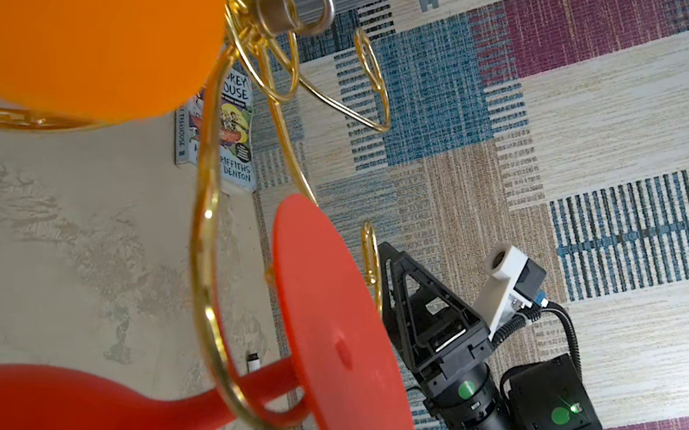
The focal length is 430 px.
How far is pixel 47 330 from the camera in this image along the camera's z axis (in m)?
0.416

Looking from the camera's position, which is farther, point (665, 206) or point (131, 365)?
point (665, 206)

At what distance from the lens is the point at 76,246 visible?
0.460 m

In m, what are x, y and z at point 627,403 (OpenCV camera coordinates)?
(0.457, 0.286, 0.607)

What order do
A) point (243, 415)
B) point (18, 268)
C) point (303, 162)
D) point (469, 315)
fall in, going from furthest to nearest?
1. point (303, 162)
2. point (18, 268)
3. point (469, 315)
4. point (243, 415)

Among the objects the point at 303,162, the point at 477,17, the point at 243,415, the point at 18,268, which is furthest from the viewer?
the point at 303,162

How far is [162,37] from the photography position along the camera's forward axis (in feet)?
0.241

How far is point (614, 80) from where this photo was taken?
0.642 meters

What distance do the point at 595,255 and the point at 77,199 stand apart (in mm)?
684

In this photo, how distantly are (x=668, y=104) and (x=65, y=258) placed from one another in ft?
2.657

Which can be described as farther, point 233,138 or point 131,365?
point 233,138

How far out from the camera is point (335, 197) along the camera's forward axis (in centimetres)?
80.5

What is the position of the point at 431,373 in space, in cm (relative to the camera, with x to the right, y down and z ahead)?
(6.9, 11.8, 32.4)

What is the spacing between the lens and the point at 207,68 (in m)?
0.082

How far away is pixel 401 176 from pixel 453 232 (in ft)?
0.435

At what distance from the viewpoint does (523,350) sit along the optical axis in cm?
66.7

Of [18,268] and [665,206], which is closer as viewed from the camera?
[18,268]

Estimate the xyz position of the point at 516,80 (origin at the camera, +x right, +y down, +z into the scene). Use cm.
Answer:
(29.7, -21.6, 70.0)

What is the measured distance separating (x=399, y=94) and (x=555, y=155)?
0.292 meters

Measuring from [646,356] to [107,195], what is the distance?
76.4 cm

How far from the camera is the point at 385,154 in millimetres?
777

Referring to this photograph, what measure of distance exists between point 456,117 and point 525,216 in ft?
0.661

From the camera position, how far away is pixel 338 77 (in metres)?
0.817
